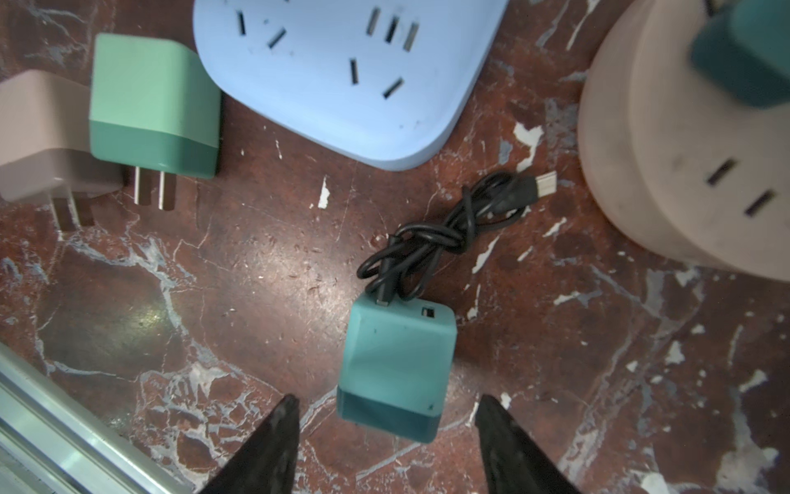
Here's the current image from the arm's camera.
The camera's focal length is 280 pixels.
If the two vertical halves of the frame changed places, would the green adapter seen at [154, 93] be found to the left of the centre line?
No

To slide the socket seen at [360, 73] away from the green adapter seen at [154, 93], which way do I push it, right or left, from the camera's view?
Right

